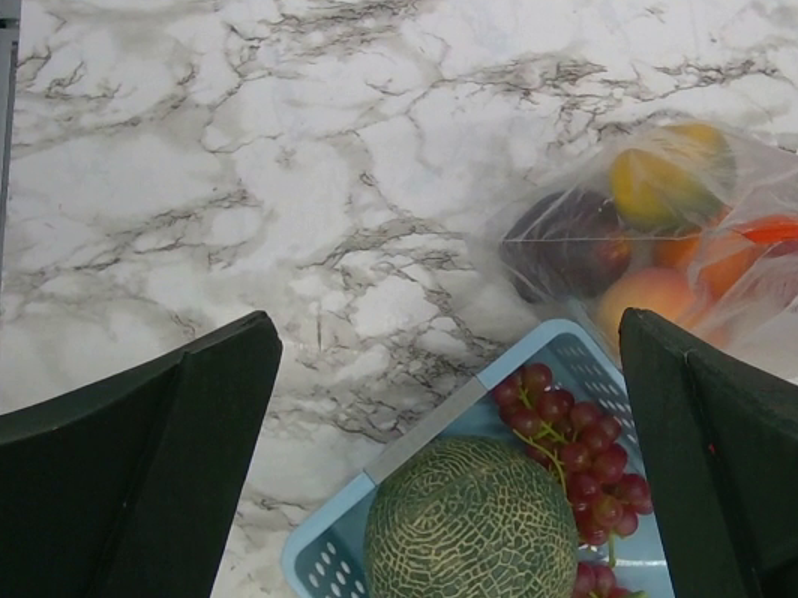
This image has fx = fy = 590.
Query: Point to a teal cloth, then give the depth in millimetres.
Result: Not in view.
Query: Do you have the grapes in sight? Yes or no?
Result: Yes.
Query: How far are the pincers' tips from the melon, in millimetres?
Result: 181
